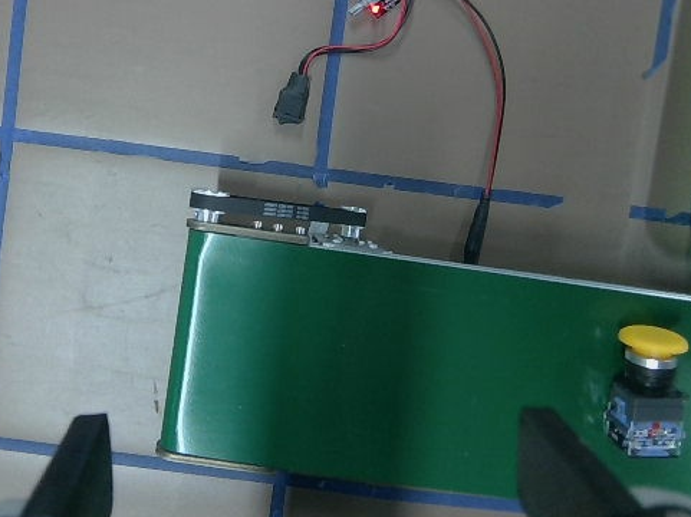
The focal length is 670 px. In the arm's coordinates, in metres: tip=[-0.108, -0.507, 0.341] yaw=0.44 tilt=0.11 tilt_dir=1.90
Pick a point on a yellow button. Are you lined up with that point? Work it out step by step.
Yellow button: at (652, 342)
Going straight down, the gripper lands at: (274, 274)
Error right in the picture ≈ 0.241 m
Error up in the picture ≈ -0.047 m
Picture right, in the arm's axes = (cos(yaw), sin(yaw)) = (cos(0.44), sin(0.44)) = (0.905, 0.426)
Picture up, in the arm's axes = (-sin(yaw), cos(yaw)) = (-0.426, 0.905)
Move = error right · picture right + error up · picture up = 0.241 · (0.905, 0.426) + (-0.047) · (-0.426, 0.905) = (0.238, 0.060) m
New position = tip + move = (-0.108, -0.507) + (0.238, 0.060) = (0.130, -0.447) m
Length of the move = √(0.238² + 0.060²) = 0.245 m
Lined up (within 0.02 m)? 0.245 ≥ 0.02, so no
